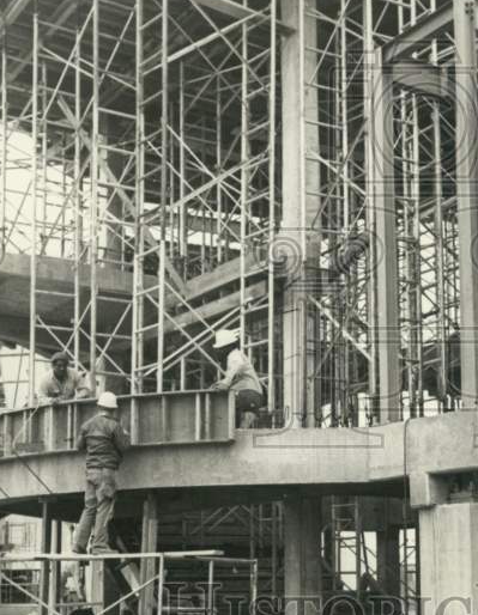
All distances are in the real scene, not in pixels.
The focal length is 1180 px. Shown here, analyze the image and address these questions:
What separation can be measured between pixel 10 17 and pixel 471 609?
17.0 m

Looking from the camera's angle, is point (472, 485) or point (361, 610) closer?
point (472, 485)

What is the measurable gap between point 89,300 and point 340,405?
648 cm

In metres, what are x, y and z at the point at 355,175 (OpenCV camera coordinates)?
(2.41, -2.75, 24.39)

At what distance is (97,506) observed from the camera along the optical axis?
49.1 ft

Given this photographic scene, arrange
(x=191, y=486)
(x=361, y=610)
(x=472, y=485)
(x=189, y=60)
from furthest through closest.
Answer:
(x=189, y=60)
(x=361, y=610)
(x=191, y=486)
(x=472, y=485)

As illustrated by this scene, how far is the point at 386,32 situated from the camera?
23851 mm

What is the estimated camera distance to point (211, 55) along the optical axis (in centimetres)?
2451

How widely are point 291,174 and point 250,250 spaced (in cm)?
196

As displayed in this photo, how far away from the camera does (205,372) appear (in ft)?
83.8

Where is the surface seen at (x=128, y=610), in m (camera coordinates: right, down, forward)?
(-2.03, 5.62, 22.30)

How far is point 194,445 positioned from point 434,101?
23.1ft

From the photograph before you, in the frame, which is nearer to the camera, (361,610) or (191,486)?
(191,486)

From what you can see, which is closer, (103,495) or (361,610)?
(103,495)

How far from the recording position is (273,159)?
2112cm

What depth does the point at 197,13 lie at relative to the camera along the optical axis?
23.4 meters

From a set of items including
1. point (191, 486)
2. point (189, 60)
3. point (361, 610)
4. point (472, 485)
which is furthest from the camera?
point (189, 60)

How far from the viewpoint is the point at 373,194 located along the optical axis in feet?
54.3

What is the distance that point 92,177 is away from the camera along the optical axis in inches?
866

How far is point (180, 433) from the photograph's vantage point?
15308mm

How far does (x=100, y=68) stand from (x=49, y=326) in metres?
5.77

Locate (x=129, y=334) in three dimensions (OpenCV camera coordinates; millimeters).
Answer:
(-2381, 584, 26087)

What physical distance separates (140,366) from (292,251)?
3528 millimetres
